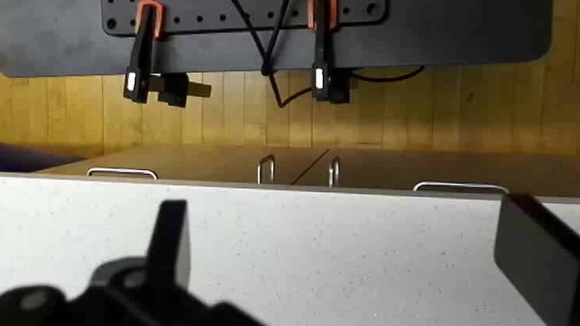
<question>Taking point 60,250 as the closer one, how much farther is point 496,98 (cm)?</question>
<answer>72.5</answer>
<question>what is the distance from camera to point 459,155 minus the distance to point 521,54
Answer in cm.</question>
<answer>75.1</answer>
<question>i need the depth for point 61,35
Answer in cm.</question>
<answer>63.5</answer>
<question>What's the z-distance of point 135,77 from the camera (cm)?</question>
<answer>58.3</answer>
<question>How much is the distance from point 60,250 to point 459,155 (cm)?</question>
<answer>92.4</answer>
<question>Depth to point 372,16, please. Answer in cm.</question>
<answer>57.0</answer>
